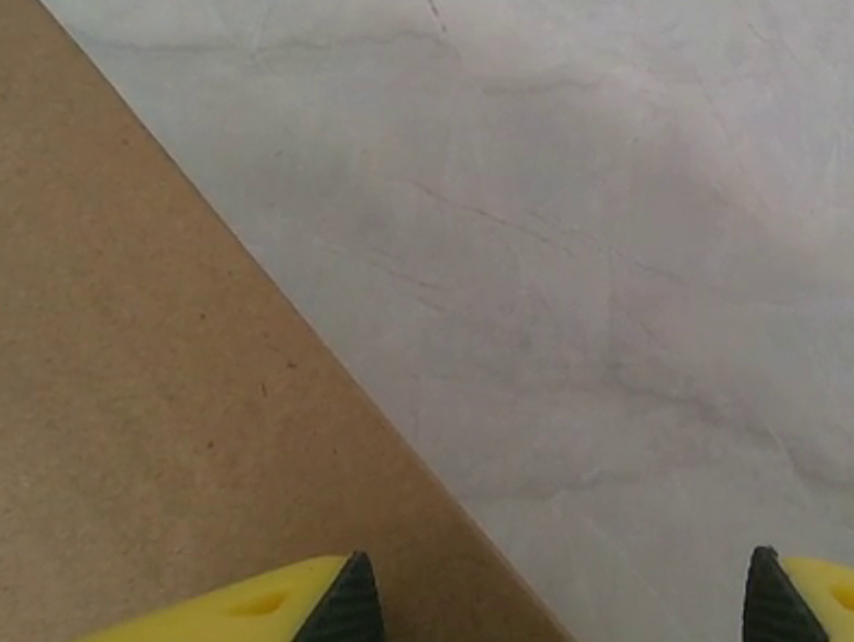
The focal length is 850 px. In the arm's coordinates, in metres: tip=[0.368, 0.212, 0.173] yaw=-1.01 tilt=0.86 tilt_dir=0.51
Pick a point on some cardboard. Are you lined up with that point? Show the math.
Cardboard: at (111, 430)
Going straight down, the gripper lands at: (557, 606)
Error right in the picture ≈ -0.055 m
Error up in the picture ≈ 0.020 m
Picture right, in the arm's axes = (cos(yaw), sin(yaw)) = (cos(-1.01), sin(-1.01)) = (0.532, -0.847)
Picture up, in the arm's axes = (-sin(yaw), cos(yaw)) = (0.847, 0.532)
Move = error right × picture right + error up × picture up = -0.055 × (0.532, -0.847) + 0.020 × (0.847, 0.532) = (-0.012, 0.057) m
Goal = tip + move = (0.368, 0.212) + (-0.012, 0.057) = (0.356, 0.269) m
Length of the move = √((-0.012)² + 0.057²) = 0.058 m
Lined up (within 0.02 m)? 0.058 ≥ 0.02, so no
